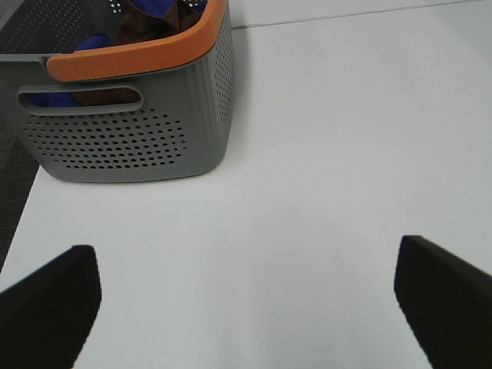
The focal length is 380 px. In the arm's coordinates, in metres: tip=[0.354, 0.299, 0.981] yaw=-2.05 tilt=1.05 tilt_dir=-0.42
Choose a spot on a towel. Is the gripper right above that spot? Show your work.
Towel: at (145, 24)
Where the gripper would land: below the image
Gap right in the image ≈ -0.133 m
Gap up in the image ≈ 0.383 m
Image right, in the arm's axes = (cos(yaw), sin(yaw)) = (cos(-2.05), sin(-2.05)) = (-0.461, -0.887)
Image up, in the arm's axes = (-sin(yaw), cos(yaw)) = (0.887, -0.461)
Move = gap right × image right + gap up × image up = -0.133 × (-0.461, -0.887) + 0.383 × (0.887, -0.461) = (0.401, -0.059) m
New position = tip + move = (0.354, 0.299) + (0.401, -0.059) = (0.755, 0.240) m
Length of the move = √(0.401² + (-0.059)²) = 0.405 m
Lined up (within 0.02 m)? 0.405 ≥ 0.02, so no
